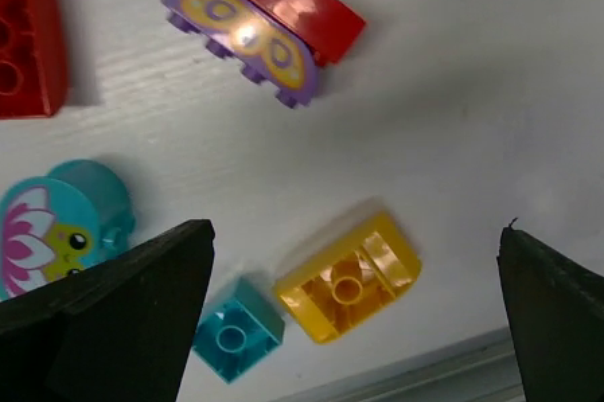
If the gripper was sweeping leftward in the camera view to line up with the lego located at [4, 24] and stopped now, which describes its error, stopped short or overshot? Stopped short.
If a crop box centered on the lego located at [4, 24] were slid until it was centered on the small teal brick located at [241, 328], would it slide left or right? Right.
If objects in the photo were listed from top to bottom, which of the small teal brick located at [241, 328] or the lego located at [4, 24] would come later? The small teal brick.
